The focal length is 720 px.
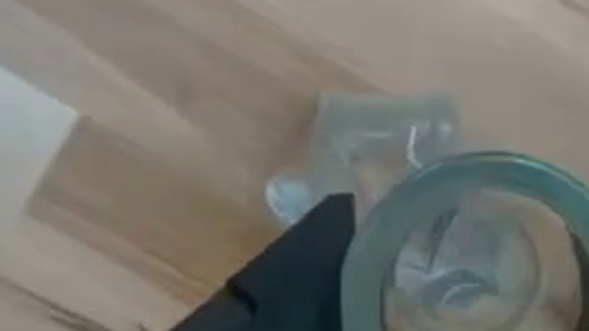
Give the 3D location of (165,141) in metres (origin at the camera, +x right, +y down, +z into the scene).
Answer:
(-0.036, -0.008, 0.217)

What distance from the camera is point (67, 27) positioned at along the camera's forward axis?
21.5cm

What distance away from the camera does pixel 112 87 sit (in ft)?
0.709

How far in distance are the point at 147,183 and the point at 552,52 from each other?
0.126 meters

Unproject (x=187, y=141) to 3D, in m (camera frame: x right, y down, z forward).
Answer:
(-0.030, -0.008, 0.217)

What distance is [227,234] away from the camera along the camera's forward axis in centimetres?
21.9

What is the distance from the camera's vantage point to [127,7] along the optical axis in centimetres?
21.3

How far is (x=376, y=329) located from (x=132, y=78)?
5.94 inches

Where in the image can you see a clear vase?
(483, 283)

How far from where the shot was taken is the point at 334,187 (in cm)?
21.6

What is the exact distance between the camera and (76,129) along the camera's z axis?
21.8 centimetres

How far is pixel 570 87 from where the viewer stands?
0.208 metres

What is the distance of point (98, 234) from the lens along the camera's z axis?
221mm

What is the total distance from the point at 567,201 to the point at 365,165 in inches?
5.22
